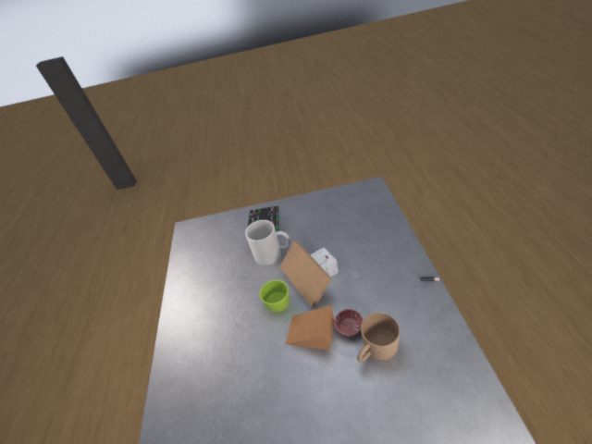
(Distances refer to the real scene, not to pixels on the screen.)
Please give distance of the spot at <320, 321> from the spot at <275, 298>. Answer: 0.172 metres
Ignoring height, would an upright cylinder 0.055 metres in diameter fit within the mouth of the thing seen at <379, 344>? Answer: yes
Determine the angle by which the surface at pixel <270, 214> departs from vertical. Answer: 82 degrees
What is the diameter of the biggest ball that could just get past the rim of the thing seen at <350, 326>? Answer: 0.063 metres
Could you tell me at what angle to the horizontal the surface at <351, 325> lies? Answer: 1 degree
